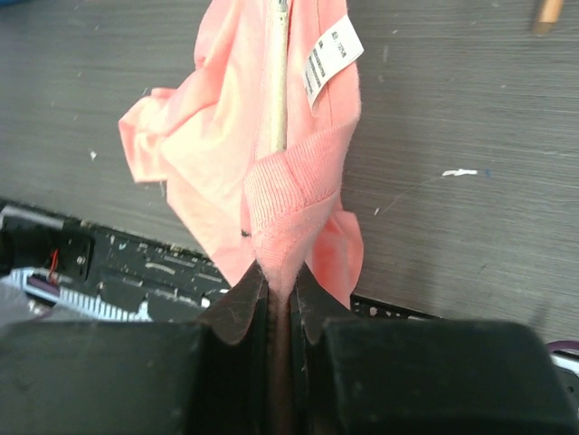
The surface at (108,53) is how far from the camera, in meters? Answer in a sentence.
Measured from the camera, the surface at (108,53) is 0.517 m away.
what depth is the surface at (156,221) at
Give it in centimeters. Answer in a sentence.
The surface at (156,221) sits 49.3 cm from the camera.
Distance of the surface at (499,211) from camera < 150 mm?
no
